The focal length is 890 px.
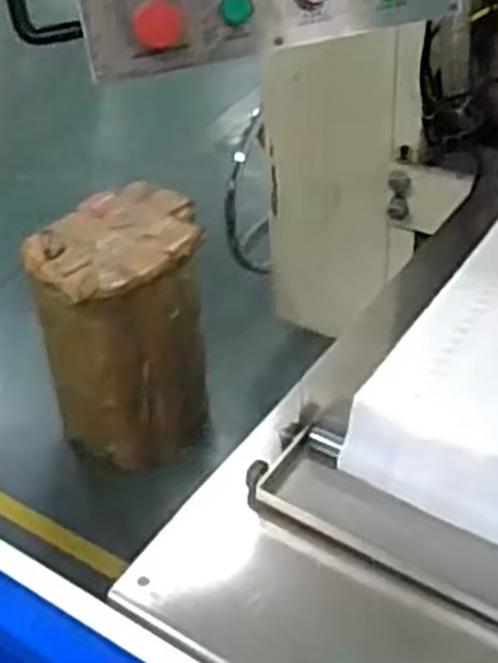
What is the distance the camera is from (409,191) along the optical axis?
1.579 metres

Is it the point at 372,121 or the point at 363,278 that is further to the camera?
the point at 363,278

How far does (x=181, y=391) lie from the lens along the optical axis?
1816 mm

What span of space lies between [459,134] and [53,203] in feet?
5.543

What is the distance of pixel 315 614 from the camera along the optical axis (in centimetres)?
83.9

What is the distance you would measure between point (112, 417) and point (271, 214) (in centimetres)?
52.2

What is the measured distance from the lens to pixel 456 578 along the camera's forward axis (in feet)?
2.777

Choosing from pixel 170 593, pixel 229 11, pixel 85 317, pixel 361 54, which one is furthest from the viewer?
pixel 85 317

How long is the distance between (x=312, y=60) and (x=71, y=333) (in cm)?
69.2

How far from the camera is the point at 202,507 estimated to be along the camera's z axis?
3.030 feet

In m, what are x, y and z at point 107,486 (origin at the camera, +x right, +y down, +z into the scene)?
(-0.287, 0.311, 1.835)

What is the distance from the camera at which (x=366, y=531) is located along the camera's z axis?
2.932 feet

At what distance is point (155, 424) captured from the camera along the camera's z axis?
5.861 feet

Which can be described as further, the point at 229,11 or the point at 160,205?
the point at 160,205

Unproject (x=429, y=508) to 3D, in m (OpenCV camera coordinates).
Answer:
(0.173, 0.169, 0.897)

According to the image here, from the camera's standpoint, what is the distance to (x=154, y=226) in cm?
177.6

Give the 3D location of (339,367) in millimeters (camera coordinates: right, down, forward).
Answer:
(107, 42, 1084)

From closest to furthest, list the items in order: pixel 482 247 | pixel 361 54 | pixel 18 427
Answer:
1. pixel 482 247
2. pixel 361 54
3. pixel 18 427

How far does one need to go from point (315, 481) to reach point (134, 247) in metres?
0.925

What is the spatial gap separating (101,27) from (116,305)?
3.045 feet

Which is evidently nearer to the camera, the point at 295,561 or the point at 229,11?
the point at 229,11

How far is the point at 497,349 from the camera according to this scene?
101.4 centimetres

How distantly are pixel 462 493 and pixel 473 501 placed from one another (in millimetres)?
12
